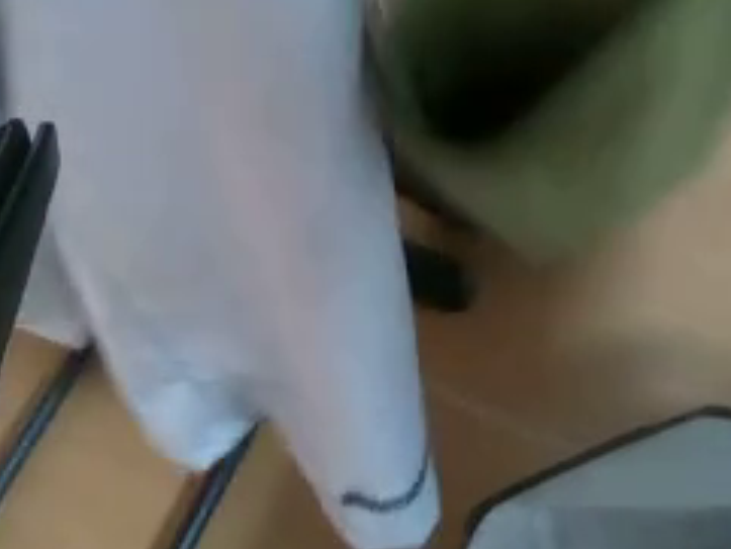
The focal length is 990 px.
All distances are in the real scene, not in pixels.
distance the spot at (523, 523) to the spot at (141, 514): 0.334 metres
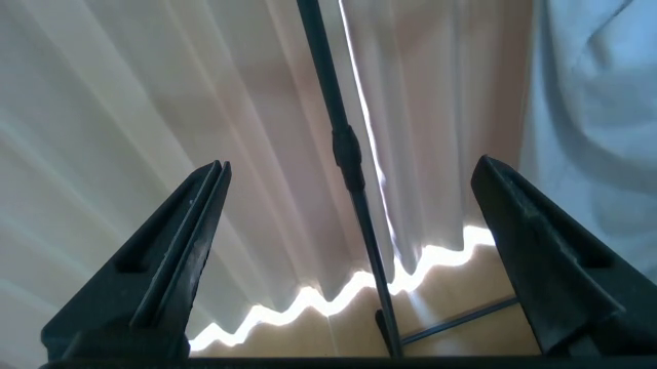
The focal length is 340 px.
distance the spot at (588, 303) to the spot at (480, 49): 0.755 metres
